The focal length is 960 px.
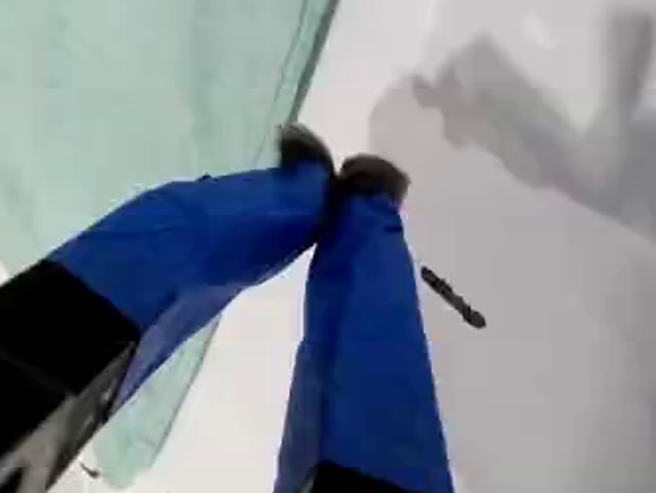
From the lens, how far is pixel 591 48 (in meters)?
0.175

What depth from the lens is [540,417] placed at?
0.192 metres

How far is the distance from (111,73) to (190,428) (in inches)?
4.26

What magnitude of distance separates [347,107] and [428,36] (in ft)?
0.091

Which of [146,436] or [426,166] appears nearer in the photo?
[426,166]

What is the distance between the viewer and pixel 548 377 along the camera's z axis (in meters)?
0.189

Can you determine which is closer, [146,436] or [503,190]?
[503,190]

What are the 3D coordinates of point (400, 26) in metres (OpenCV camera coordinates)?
(0.015, -0.047, 0.207)

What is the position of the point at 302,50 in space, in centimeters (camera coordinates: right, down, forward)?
(-0.6, -4.6, 22.9)

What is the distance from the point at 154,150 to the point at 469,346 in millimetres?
120

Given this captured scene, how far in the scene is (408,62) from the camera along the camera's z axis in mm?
207

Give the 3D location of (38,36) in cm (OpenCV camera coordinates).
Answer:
(-9.5, -6.9, 32.1)

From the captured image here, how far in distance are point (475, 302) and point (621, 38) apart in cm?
6.0

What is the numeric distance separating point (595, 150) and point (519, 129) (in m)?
0.017

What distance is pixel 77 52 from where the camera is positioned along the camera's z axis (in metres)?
0.303

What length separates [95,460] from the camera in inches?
12.86

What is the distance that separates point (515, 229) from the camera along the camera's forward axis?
0.192 metres

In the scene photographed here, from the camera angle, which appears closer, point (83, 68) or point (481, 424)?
point (481, 424)

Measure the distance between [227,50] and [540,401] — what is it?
12.0 cm

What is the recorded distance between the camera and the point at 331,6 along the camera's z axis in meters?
0.222

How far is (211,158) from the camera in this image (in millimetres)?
258
